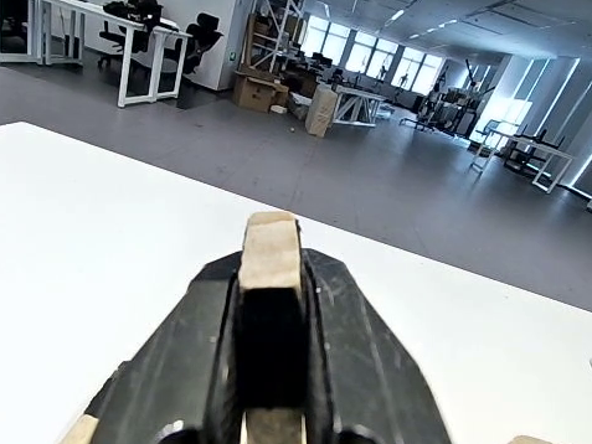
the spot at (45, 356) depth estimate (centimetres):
19.4
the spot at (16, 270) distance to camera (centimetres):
24.2
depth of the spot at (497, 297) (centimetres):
43.0
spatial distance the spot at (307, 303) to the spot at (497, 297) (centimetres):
43.1
